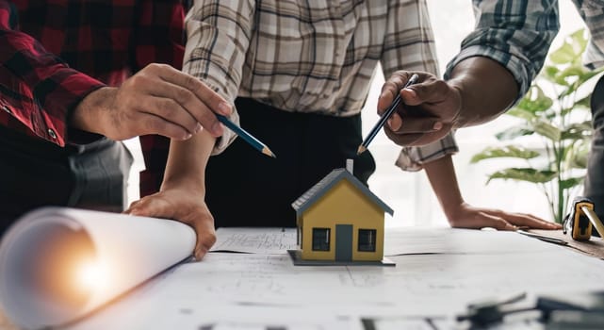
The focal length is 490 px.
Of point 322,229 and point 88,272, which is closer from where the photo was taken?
point 88,272

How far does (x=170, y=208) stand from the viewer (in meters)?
0.69

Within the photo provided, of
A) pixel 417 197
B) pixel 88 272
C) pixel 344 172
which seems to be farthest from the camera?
pixel 417 197

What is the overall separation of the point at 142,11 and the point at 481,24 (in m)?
0.77

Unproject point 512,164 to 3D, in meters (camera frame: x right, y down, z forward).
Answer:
(1.20, 0.00, 2.79)

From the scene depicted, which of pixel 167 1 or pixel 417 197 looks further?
pixel 417 197

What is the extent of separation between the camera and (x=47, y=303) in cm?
35

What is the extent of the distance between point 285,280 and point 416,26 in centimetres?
78

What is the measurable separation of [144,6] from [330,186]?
0.73 meters

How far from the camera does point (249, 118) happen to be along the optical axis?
106 cm

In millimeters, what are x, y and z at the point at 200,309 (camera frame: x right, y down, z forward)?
(-84, 119, 403)

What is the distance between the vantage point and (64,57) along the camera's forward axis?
1026 millimetres

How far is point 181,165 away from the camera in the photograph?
851mm

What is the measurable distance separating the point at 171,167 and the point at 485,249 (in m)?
0.53

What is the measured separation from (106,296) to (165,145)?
77cm

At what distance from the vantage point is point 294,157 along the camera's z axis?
3.55 feet

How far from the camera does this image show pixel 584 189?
1054 millimetres

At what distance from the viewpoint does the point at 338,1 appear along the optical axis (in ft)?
3.50

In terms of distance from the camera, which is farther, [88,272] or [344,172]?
[344,172]

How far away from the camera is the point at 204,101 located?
0.65 m

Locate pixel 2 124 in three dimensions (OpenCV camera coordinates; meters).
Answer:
(-0.61, -0.08, 1.00)

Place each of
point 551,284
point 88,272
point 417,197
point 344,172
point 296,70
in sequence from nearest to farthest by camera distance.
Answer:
point 88,272 < point 551,284 < point 344,172 < point 296,70 < point 417,197

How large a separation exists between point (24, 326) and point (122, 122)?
37 centimetres
